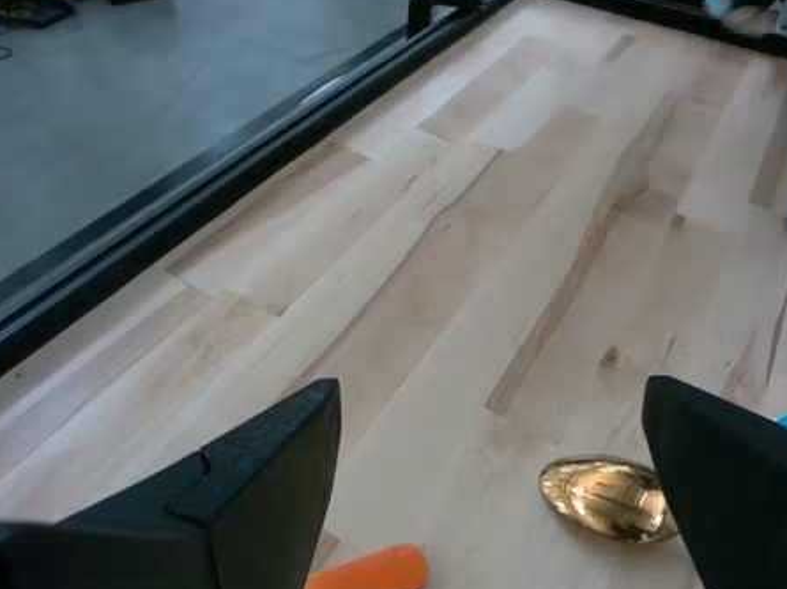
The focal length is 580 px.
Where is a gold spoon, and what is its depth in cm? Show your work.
Pixel: (600, 489)
Endpoints: (599, 533), (623, 460)
Span in the image = sqrt((623 - 599)^2 + (533 - 460)^2) = 77 px
Actual span: about 3.8 cm
Distance from the camera = focal length * actual span / span in the image = 580 * 3.8 / 77 = 28.6 cm
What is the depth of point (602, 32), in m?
0.62
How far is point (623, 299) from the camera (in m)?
0.36
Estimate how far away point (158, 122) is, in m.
2.14
